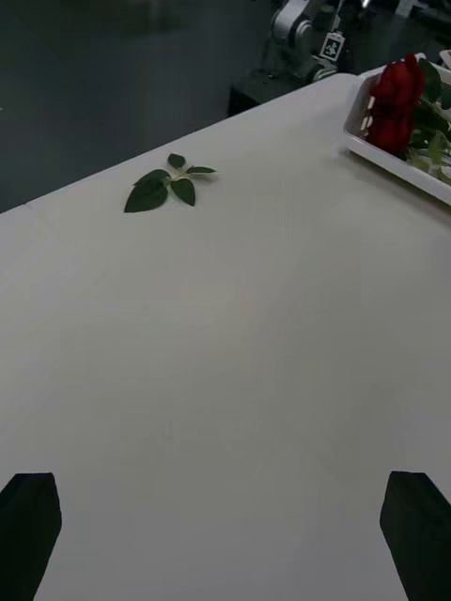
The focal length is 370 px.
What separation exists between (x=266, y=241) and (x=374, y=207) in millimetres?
214

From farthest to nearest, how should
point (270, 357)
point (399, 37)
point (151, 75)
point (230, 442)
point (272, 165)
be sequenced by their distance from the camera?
1. point (399, 37)
2. point (151, 75)
3. point (272, 165)
4. point (270, 357)
5. point (230, 442)

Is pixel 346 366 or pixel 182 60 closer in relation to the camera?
pixel 346 366

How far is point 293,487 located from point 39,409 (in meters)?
0.232

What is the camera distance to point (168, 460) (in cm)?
31.3

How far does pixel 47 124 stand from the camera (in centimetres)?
204.7

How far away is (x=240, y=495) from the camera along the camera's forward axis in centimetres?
30.3

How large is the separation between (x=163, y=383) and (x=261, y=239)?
0.809ft

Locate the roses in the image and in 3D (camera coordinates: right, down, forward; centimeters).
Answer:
(395, 94), at (27.8, -33.5, 59.1)

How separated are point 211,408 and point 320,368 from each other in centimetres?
12.5

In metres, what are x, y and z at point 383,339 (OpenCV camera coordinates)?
(0.185, 0.045, 0.424)

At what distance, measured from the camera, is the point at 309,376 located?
38.2 centimetres

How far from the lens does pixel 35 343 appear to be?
365 mm

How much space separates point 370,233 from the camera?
1.786 ft

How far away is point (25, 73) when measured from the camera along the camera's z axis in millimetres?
2373

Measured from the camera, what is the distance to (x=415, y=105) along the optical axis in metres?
0.605

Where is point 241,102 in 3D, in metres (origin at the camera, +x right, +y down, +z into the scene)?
(0.111, -1.195, 2.204)

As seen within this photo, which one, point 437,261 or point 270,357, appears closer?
point 270,357
